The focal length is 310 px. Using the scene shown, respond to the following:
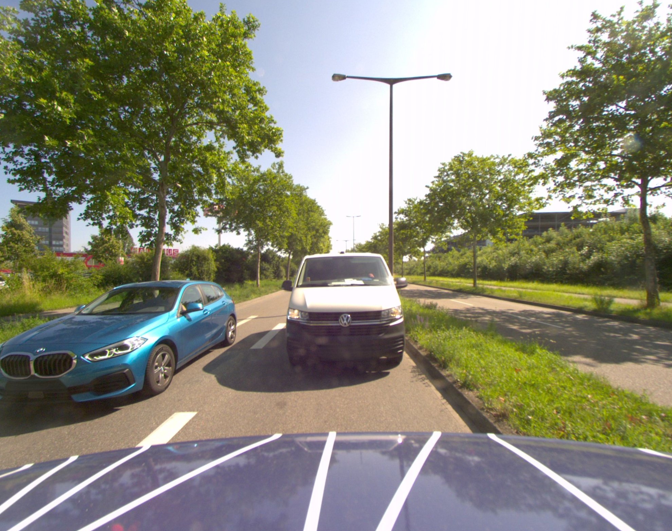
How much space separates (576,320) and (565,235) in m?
36.5

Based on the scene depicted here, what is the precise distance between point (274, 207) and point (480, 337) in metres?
21.8

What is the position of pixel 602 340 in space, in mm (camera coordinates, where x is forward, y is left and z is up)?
(7830, -6713, -1896)

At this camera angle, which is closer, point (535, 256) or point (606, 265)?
point (606, 265)

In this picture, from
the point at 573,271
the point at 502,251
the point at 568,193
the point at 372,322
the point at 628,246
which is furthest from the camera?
the point at 502,251

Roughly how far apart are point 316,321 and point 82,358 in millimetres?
2733

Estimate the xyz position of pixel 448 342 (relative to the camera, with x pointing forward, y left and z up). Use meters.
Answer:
(5.37, -1.95, -1.35)

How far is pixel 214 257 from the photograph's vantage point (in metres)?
33.9

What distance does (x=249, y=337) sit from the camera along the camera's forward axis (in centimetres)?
806

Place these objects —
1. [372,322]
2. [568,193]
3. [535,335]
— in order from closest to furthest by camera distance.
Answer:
[372,322], [535,335], [568,193]

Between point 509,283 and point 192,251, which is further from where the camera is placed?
point 509,283

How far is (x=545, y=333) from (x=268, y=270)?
2186 inches

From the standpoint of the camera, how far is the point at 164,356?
4229mm

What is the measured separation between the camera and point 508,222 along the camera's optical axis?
2456 centimetres

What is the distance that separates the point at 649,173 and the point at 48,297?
25871mm

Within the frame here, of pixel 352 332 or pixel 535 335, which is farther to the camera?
pixel 535 335

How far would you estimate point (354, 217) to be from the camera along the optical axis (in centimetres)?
4836

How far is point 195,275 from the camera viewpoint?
1138 inches

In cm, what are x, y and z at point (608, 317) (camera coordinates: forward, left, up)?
(1076, -942, -182)

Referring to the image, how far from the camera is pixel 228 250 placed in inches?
1539

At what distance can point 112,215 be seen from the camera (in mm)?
7796

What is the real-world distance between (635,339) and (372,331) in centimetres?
802

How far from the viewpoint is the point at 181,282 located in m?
26.6
